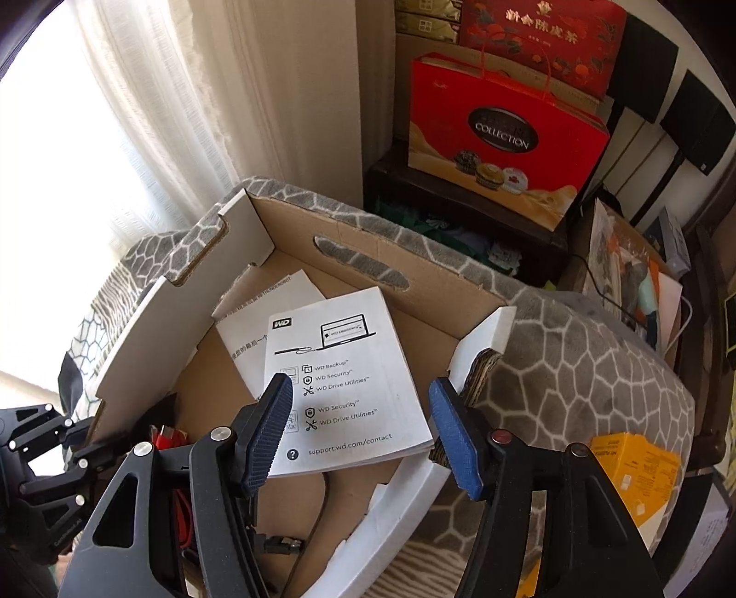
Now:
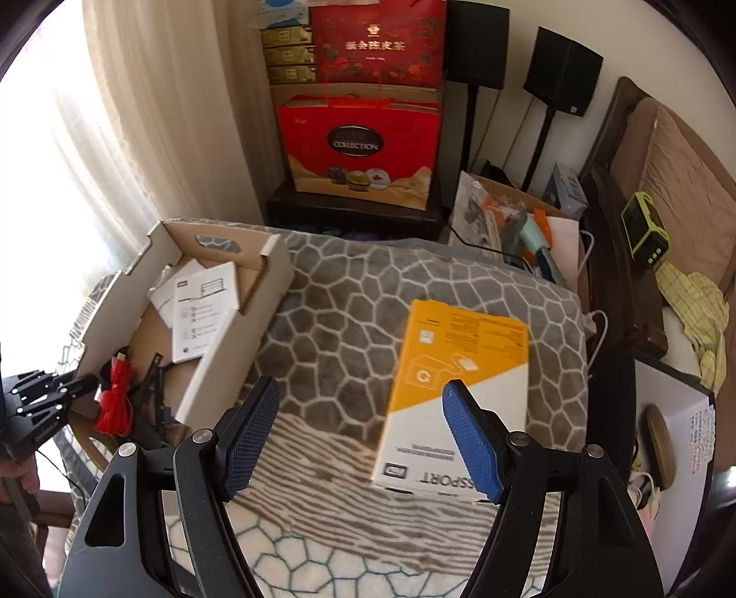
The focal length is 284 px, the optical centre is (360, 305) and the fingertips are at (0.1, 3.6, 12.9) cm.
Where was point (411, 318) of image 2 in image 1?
[617, 454]
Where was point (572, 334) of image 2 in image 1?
[685, 449]
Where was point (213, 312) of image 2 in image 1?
[349, 377]
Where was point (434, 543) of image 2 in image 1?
out of view
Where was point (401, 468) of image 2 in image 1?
out of view
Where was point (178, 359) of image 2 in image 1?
[283, 471]
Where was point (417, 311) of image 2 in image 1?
[625, 451]
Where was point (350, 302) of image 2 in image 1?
[544, 403]
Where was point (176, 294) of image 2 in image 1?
[269, 337]
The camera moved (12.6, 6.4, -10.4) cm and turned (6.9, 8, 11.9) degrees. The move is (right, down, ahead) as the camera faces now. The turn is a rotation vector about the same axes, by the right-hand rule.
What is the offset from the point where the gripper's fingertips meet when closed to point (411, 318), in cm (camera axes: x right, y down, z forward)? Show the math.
Match in image 1: (617, 454)
Lens distortion: too large to triangulate
Depth by eye ≈ 21.5 cm
Right of the camera = (x - centre x) * depth / focal length = (411 - 360) * 21.5 / 284 = 3.9 cm
Down from the camera = (y - centre y) * depth / focal length = (318 - 305) * 21.5 / 284 = 1.0 cm
Offset = (right, down, depth) - fingertips = (3.9, 1.0, 21.5) - (0.1, 3.6, 12.9) = (3.8, -2.6, 8.6) cm
Would closing now pinch that exact spot? no
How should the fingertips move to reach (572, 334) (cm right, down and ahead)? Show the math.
Match in image 1: (685, 449)
Lens distortion: too large to triangulate
Depth by eye ≈ 24.4 cm
Right of the camera ≈ 22.9 cm
Down from the camera ≈ 3.1 cm
Offset = (right, down, depth) - fingertips = (22.9, 3.1, 24.4) - (0.1, 3.6, 12.9) = (22.8, -0.5, 11.5) cm
Would closing now pinch that exact spot? no
